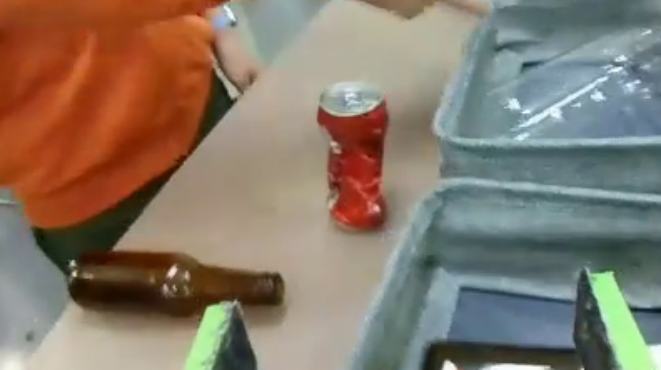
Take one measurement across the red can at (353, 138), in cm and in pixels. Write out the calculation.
Actual size ≈ 12.4 cm
Edge pixels: (353, 82), (353, 229)
Apparent size = 229 - 82 = 147 px
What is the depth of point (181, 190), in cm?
61.3
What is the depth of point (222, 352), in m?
0.120
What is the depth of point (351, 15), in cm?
88.1
